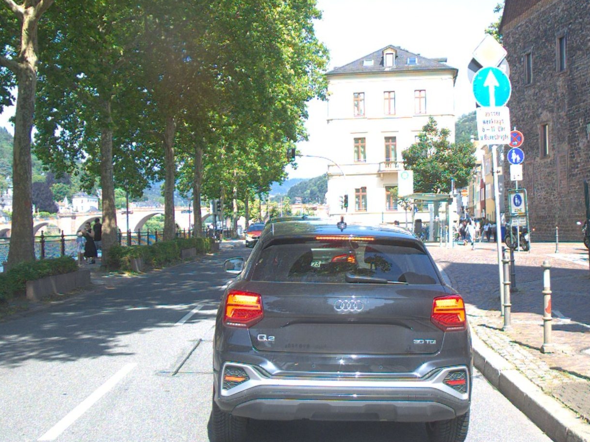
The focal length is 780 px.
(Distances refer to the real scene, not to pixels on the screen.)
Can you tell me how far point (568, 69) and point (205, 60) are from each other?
24432 millimetres

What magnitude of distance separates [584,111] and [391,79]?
89.1 feet

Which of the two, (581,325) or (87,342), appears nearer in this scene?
(581,325)

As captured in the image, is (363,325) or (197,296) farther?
(197,296)

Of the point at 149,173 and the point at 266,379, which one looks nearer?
the point at 266,379

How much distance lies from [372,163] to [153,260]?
4059 cm

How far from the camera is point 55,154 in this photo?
4052cm

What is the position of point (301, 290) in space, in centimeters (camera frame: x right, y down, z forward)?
(4, 41, 491)

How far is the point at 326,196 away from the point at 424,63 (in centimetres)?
1418

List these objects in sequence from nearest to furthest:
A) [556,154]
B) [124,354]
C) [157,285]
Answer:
[124,354] < [157,285] < [556,154]

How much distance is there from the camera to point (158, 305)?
49.3 feet

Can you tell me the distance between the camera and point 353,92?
227ft

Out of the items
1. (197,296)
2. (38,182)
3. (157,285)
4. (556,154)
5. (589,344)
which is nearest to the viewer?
(589,344)

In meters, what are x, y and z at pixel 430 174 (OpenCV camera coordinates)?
(7.38, -2.45, 42.63)

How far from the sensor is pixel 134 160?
160 feet

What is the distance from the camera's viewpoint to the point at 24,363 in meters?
9.14

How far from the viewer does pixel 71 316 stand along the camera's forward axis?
47.3 feet

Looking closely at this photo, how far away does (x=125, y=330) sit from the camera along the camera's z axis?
11468 millimetres

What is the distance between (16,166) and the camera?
745 inches

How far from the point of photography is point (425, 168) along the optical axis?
42.7m

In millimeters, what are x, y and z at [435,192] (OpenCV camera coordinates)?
(7934, -1541, 43794)

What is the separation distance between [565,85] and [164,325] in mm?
39230

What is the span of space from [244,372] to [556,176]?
45009 mm
